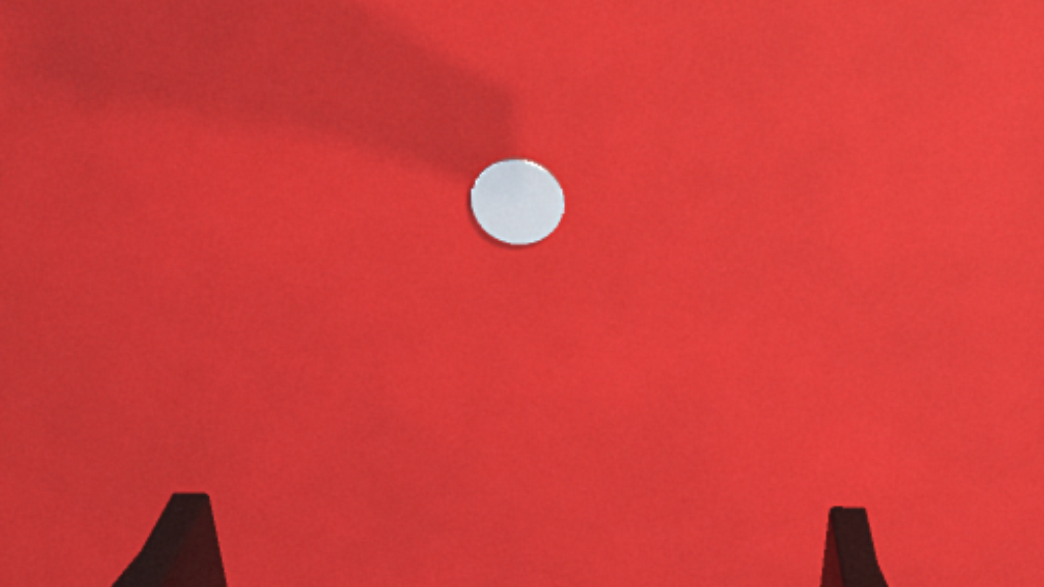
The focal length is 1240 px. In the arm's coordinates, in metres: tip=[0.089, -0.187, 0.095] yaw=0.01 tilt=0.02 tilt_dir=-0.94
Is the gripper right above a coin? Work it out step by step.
Coin: at (517, 200)
Spot straight below the gripper: (562, 247)
Gap right in the image ≈ -0.008 m
Gap up in the image ≈ 0.011 m
Image right, in the arm's axes = (cos(yaw), sin(yaw)) = (cos(0.01), sin(0.01)) = (1.000, 0.010)
Image up, in the arm's axes = (-sin(yaw), cos(yaw)) = (-0.010, 1.000)
Move = gap right × image right + gap up × image up = -0.008 × (1.000, 0.010) + 0.011 × (-0.010, 1.000) = (-0.008, 0.011) m
Goal = tip + move = (0.089, -0.187) + (-0.008, 0.011) = (0.081, -0.176) m
Length of the move = √((-0.008)² + 0.011²) = 0.014 m
Lined up (within 0.02 m)? 0.014 < 0.02, so yes
